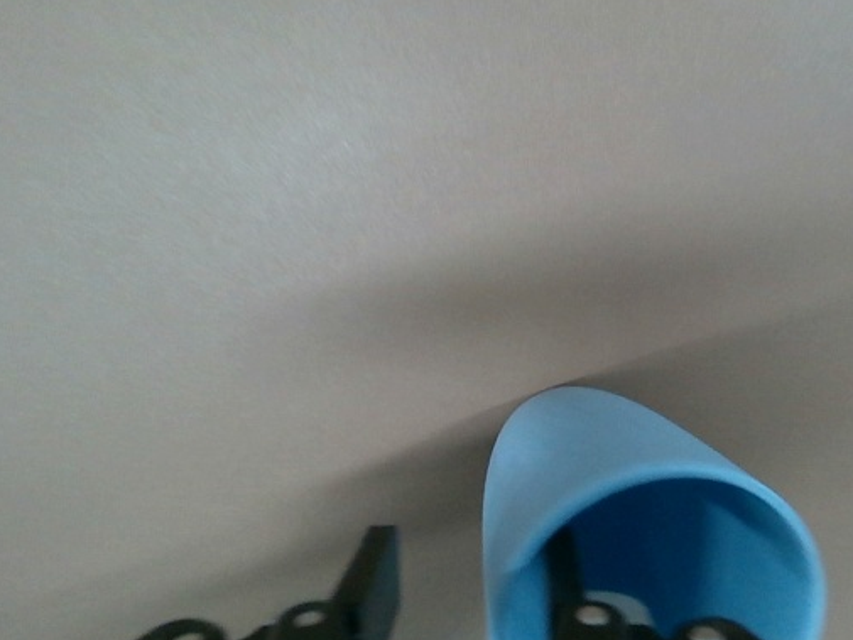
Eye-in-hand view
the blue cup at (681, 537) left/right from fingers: Right: 2.5 inches
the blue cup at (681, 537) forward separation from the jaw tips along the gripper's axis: 1.5 inches
